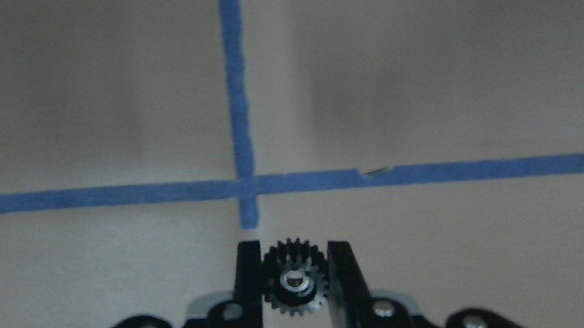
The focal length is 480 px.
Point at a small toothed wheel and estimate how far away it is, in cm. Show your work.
Position in the image: (295, 285)
Edges: (294, 241), (297, 311)
Span in pixels = √((297 − 294)² + (311 − 241)²) = 70 px
True span ≈ 2.1 cm
Depth = focal length × true span / span in pixels = 480 × 2.1 / 70 = 14.4 cm
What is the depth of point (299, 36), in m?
0.221
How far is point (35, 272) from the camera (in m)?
0.243
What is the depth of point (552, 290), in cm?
23.9
